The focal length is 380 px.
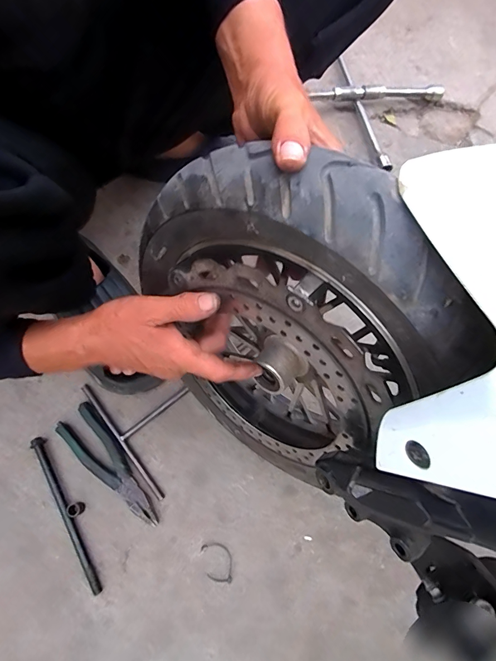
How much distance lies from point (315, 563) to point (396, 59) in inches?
37.35

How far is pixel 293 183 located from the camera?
24.3 centimetres

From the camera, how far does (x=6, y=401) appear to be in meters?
0.555

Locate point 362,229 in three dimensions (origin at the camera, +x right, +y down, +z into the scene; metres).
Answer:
(0.068, -0.060, 0.228)

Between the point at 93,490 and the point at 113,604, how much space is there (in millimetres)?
140

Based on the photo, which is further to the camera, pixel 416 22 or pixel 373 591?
pixel 416 22

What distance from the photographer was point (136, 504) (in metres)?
0.502

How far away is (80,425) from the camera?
0.547m

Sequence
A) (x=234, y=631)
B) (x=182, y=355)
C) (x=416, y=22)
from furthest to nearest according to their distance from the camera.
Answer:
(x=416, y=22)
(x=234, y=631)
(x=182, y=355)

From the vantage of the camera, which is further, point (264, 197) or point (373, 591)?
point (373, 591)

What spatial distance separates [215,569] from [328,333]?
392 mm

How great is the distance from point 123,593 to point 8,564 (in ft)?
0.505

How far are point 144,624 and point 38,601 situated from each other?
13.6 cm

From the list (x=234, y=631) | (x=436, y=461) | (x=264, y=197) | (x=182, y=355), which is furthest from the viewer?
(x=234, y=631)

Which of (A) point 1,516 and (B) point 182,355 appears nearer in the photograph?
(B) point 182,355

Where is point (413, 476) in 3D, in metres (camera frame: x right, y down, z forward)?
(0.094, 0.083, 0.217)

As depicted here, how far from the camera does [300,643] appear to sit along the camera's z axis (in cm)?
46.6

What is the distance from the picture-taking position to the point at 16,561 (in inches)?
19.36

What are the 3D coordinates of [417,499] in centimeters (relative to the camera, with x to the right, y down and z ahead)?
(9.9, 9.8, 22.2)

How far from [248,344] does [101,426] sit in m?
0.262

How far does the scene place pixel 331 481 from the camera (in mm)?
296

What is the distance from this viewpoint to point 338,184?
9.23 inches

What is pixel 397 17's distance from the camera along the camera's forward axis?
84.3cm
